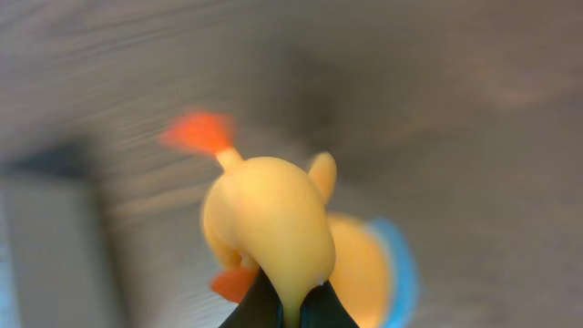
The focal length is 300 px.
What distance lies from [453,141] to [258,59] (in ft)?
0.707

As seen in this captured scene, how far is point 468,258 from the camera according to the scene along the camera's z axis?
266mm

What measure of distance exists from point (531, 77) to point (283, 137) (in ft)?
0.843

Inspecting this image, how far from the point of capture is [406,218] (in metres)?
0.277

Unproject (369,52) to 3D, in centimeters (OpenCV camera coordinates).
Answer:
(8.5, -11.7, 31.1)

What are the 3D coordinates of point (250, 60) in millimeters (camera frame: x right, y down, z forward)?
(-42, -110, 318)

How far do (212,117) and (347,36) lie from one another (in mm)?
168

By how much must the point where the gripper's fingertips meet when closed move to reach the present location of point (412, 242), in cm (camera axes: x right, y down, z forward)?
(11.4, 3.9, 17.7)

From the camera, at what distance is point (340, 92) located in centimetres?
30.5

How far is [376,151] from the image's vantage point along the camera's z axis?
0.291 meters

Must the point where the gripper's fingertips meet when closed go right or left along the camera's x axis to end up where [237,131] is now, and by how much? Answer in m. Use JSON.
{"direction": "left", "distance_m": 0.053}

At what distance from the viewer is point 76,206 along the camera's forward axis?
0.297 metres

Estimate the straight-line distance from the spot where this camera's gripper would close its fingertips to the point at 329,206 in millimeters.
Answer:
193

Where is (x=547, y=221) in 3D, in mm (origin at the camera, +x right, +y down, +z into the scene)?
(237, 54, 268)

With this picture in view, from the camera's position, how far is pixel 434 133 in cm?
29.0

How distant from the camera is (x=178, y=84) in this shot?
31.8 centimetres

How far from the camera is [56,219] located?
293 mm

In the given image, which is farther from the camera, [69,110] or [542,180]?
[69,110]

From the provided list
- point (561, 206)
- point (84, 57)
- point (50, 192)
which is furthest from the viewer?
point (84, 57)

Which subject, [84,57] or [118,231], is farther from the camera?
[84,57]

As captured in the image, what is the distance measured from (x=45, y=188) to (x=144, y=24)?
0.678ft

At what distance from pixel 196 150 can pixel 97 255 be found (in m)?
0.139

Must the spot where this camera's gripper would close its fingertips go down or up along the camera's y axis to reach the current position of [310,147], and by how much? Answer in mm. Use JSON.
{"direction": "up", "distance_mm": 50}

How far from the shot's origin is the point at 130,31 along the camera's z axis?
0.333 meters

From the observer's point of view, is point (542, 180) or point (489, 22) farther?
point (489, 22)

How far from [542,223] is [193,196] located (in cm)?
32.9

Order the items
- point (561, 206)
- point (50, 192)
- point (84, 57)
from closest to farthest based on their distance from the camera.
1. point (561, 206)
2. point (50, 192)
3. point (84, 57)
